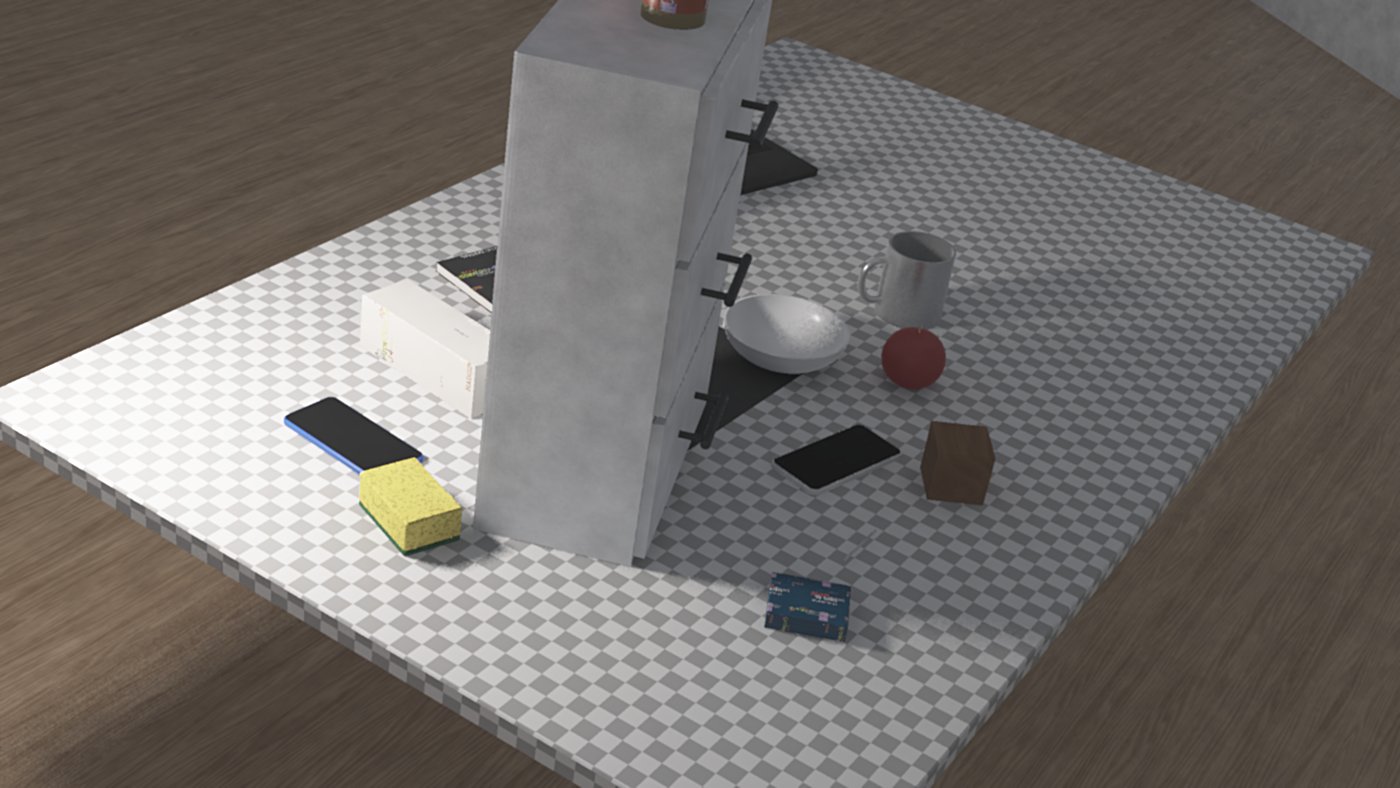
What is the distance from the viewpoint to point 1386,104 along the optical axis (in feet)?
16.978

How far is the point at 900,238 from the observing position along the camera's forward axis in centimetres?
233.1

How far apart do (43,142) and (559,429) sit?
2.491 metres

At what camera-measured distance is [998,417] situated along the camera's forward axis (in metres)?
2.162

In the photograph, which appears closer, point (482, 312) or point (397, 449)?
point (397, 449)

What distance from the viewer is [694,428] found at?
2020mm

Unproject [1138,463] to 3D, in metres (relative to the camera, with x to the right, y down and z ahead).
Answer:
(0.511, 0.081, 2.117)

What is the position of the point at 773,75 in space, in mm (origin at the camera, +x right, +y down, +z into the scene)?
(121, -524, 2989)

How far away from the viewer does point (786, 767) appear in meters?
1.604

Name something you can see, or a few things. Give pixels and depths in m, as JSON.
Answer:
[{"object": "bowl", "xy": [785, 332], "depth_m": 2.249}, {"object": "mug", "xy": [911, 279], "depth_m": 2.279}]

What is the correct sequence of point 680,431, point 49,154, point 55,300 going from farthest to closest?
1. point 49,154
2. point 55,300
3. point 680,431

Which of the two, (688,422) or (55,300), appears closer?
(688,422)

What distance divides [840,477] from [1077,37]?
3.621 meters

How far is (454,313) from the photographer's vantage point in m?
2.057

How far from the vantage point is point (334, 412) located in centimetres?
196.4

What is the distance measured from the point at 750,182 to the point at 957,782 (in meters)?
0.898

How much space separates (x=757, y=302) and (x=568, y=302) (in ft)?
1.968

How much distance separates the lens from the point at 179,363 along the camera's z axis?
6.622 feet
